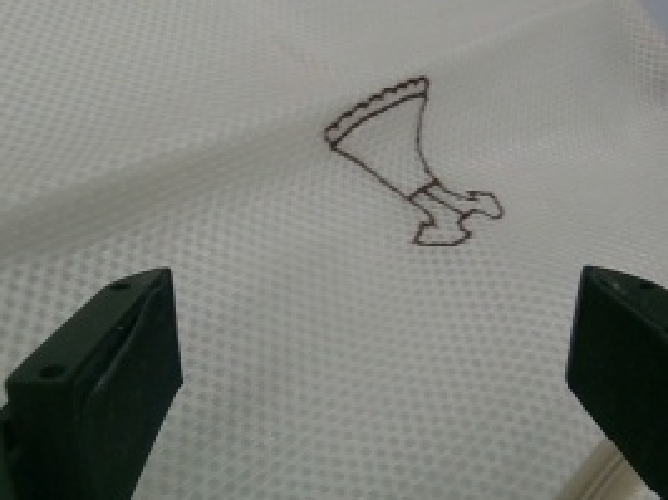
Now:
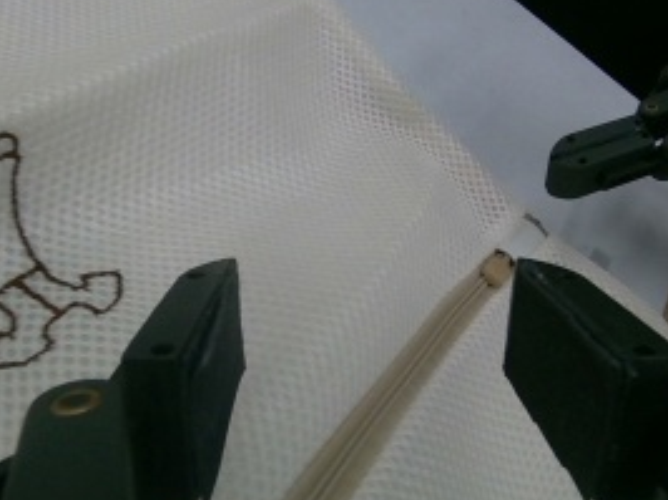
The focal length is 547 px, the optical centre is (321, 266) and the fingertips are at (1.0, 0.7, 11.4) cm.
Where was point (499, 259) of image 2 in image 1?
out of view
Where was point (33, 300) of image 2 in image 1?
[441, 204]
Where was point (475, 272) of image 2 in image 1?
out of view
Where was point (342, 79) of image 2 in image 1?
[638, 62]
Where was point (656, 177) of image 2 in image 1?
out of view
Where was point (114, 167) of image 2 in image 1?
[478, 115]
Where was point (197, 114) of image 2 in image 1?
[534, 81]
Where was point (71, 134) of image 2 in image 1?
[457, 85]
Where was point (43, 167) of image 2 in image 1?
[438, 108]
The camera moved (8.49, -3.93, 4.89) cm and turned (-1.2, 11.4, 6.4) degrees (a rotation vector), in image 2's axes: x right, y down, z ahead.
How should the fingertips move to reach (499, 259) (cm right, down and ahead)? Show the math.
Same point in image 1: out of view, so can't triangulate
Estimated depth ≈ 24.5 cm
Right of the camera = (x - centre x) · depth / focal length = (499 - 321) · 24.5 / 547 = 8.0 cm
Down from the camera = (y - centre y) · depth / focal length = (259 - 266) · 24.5 / 547 = -0.3 cm
From the fingertips = (right, down, depth) - fingertips = (8.0, -0.3, 24.5) - (1.0, 0.7, 11.4) = (7.0, -1.0, 13.1) cm
If I closed now, would that point be between the fingertips? no
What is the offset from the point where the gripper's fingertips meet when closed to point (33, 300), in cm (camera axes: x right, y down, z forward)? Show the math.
Same point in image 1: (441, 204)
Lens distortion: small
With the camera's turn undone = (441, 204) rotated by (1.2, -11.4, -6.4) degrees = (323, 187)
Parallax in x = 323 - 33 = 290 px
Pixels from centre = 323 - 321 = 2 px
Depth = (focal length · move right - pixels from centre · move ahead) / parallax = (547 · 8.49 - 2 · 4.89) / 290 = (4644.03 - 9.78) / 290 = 4634.25 / 290 = 16.0 cm
Right of the camera = (x - centre x) · depth / focal length = (33 - 321) · 16.0 / 547 = -8.4 cm
Down from the camera = (y - centre y) · depth / focal length = (300 - 266) · 16.0 / 547 = 1.0 cm
From the fingertips = (right, down, depth) - fingertips = (-8.4, 1.0, 16.0) - (1.0, 0.7, 11.4) = (-9.4, 0.3, 4.6) cm
If I closed now, would that point be between the fingertips? no
